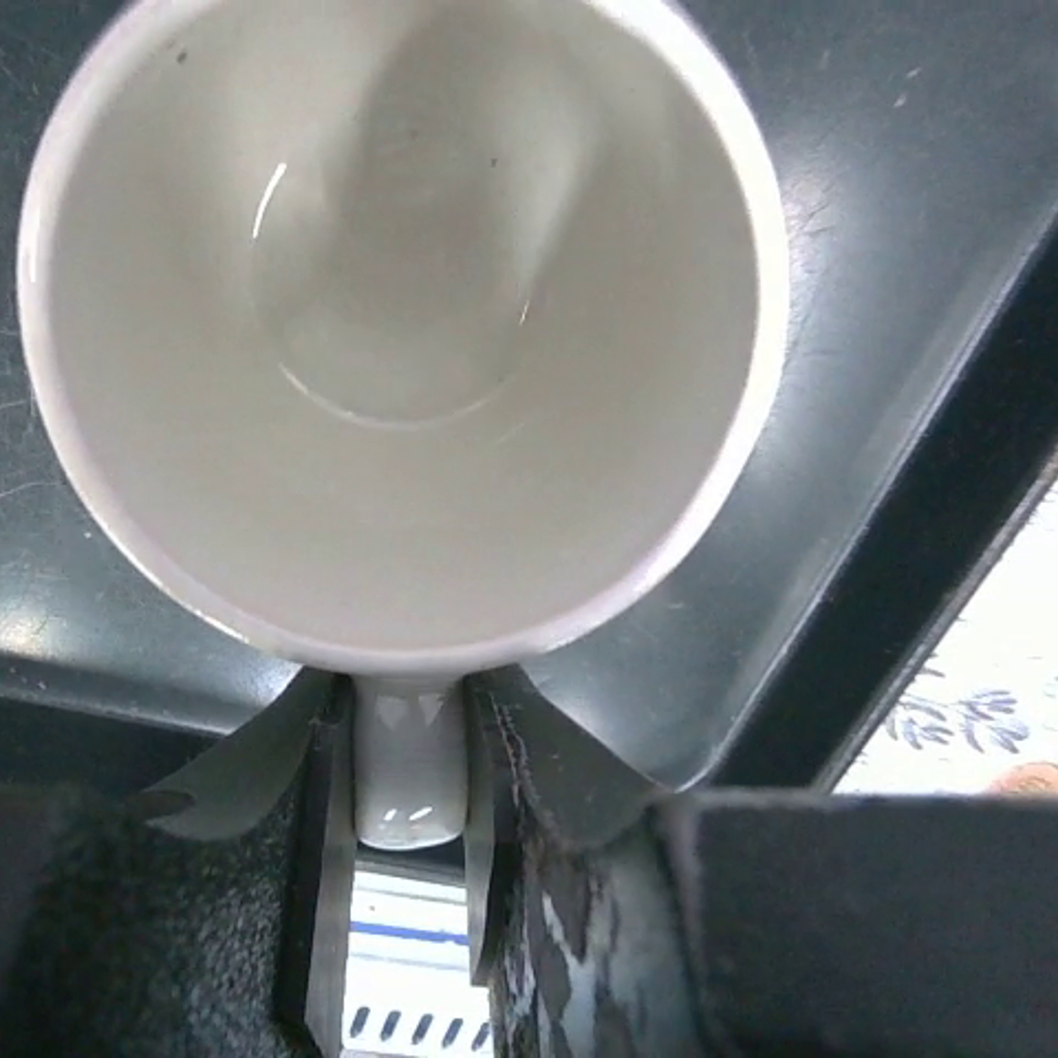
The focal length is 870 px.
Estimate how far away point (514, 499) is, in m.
0.123
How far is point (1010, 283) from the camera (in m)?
0.176
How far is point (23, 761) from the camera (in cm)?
21.0
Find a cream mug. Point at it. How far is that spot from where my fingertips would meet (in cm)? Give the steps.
Where the fingertips would meet: at (413, 647), depth: about 14.9 cm
Cream mug: at (402, 287), depth: about 15.3 cm
Ahead = object depth - fingertip depth = 15.3 - 14.9 = 0.4 cm
Right of the fingertips: about -0.2 cm
Down from the fingertips: about -6.3 cm
Straight-line distance = sqrt(ahead^2 + right^2 + down^2) = sqrt(0.4^2 + (-0.2)^2 + (-6.3)^2) = 6.3 cm
